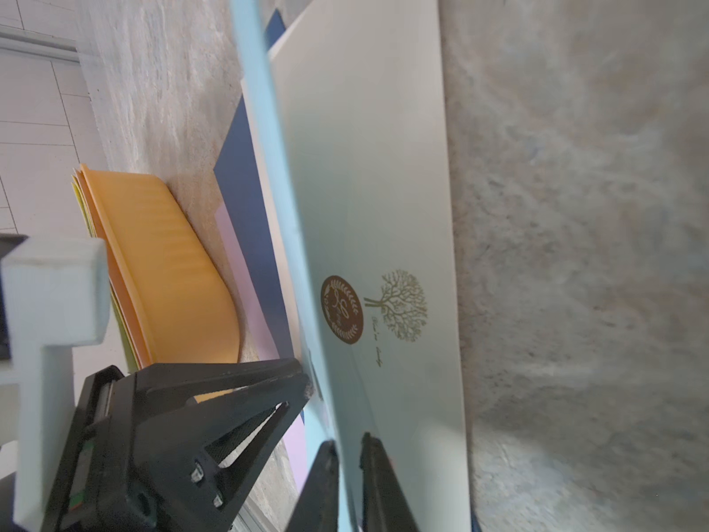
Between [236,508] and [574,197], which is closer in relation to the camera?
[574,197]

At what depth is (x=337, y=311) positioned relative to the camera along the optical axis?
0.140 metres

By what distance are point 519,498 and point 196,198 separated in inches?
11.10

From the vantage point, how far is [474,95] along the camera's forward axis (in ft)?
0.269

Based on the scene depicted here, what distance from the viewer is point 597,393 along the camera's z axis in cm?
7.4

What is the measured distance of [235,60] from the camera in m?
0.169

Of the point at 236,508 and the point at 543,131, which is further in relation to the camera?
the point at 236,508

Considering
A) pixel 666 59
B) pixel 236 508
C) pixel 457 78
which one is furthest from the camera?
pixel 236 508

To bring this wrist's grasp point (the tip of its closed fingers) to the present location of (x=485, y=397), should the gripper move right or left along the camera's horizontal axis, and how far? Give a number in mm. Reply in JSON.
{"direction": "right", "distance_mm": 44}

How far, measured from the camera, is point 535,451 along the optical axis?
0.286 ft

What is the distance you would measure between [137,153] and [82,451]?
38.8 cm

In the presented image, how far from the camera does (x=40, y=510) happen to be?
0.332 feet

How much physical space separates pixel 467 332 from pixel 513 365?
0.050 feet

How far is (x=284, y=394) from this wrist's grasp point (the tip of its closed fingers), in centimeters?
8.0

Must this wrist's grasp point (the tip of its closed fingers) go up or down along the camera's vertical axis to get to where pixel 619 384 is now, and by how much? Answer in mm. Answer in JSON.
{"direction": "up", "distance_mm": 29}

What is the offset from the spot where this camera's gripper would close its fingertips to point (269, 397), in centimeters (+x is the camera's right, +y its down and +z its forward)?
(-4.4, 1.0, 6.2)

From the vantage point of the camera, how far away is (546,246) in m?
0.076

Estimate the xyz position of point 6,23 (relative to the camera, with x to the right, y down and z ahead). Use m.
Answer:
(-0.643, -0.419, 0.559)

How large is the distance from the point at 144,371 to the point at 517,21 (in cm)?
20.6

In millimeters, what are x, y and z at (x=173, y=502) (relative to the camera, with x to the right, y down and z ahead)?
(-78, 95, 122)

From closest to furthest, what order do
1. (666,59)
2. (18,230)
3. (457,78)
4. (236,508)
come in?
1. (666,59)
2. (457,78)
3. (236,508)
4. (18,230)

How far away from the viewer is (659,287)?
63 mm

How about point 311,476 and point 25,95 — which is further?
point 25,95

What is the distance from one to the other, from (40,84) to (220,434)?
873mm

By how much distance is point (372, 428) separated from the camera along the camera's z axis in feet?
0.453

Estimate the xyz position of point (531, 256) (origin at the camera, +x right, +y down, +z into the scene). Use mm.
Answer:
(46, -2, 79)

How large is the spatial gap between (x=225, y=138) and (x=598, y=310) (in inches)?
8.23
